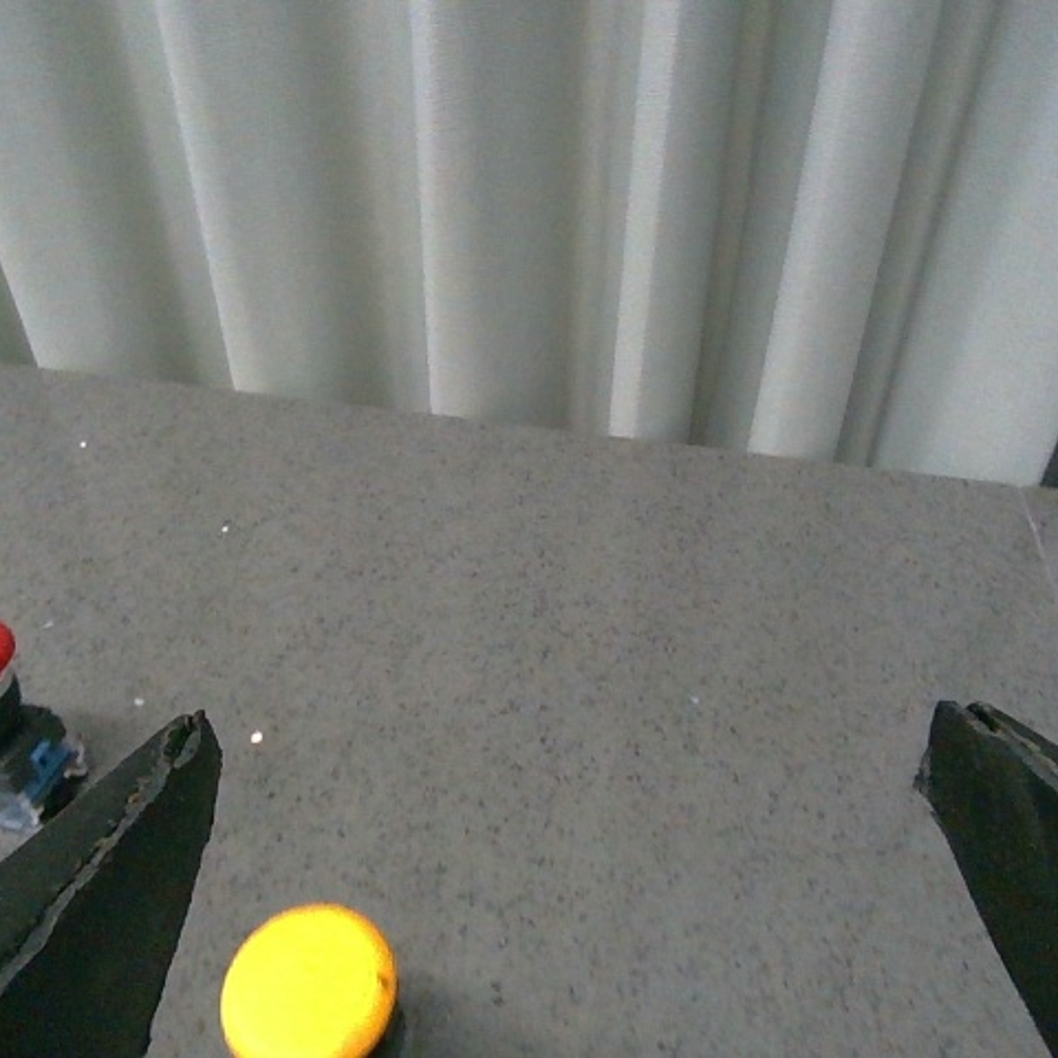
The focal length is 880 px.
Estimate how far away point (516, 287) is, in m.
0.53
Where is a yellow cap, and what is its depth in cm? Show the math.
Position in the image: (309, 981)
Endpoints: (225, 980), (395, 980)
Apparent span = 395 - 225 = 170 px
True span ≈ 3.8 cm
Distance = focal length * true span / apparent span = 880 * 3.8 / 170 = 19.7 cm
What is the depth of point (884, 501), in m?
0.48
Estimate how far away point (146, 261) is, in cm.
61.0
